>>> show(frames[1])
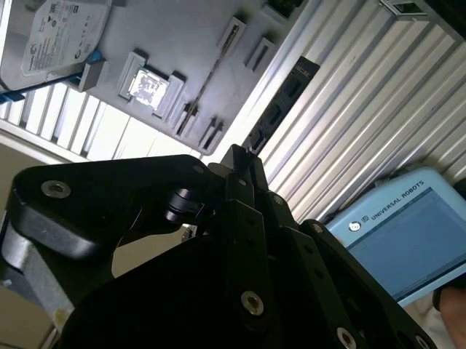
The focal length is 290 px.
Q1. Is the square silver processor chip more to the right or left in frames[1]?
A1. Left.

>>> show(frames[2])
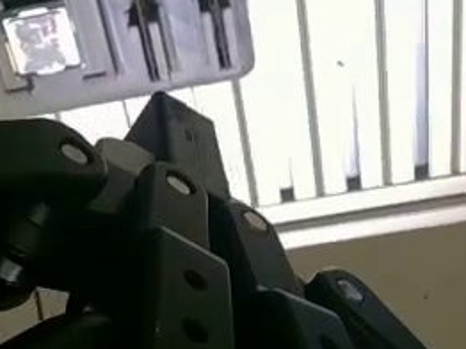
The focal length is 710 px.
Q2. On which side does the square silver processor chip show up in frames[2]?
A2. Left.

